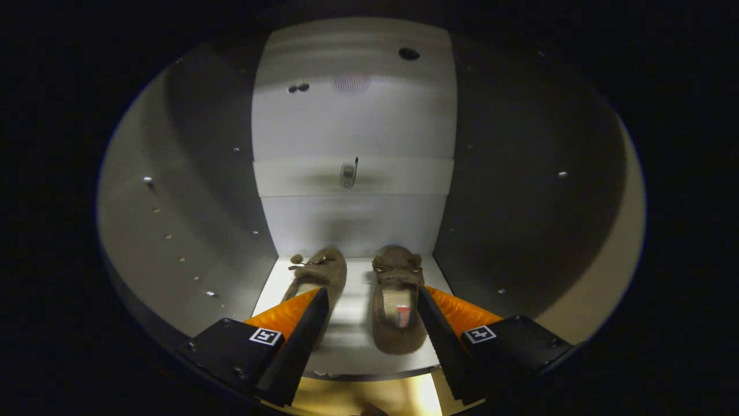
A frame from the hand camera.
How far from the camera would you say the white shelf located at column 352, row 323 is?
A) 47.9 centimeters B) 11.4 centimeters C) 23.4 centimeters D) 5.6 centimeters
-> C
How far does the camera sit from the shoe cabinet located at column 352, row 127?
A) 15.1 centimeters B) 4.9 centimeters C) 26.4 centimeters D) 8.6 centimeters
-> C
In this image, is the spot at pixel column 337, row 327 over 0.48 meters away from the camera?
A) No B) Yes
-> A
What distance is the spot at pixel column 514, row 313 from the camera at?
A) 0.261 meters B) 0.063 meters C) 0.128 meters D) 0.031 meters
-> C
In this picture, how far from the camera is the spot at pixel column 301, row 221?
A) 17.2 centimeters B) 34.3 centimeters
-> B
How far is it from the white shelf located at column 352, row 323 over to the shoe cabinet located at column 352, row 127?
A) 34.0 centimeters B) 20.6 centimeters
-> A
